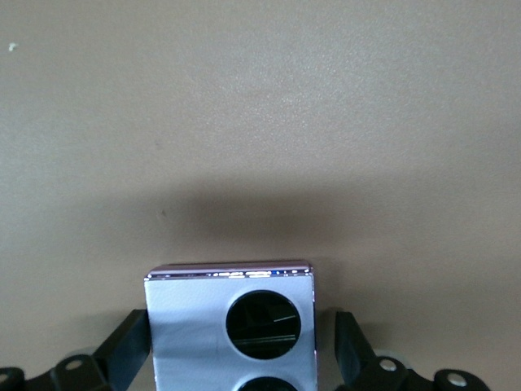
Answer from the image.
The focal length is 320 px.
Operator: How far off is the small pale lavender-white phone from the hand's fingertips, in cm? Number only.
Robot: 3.2
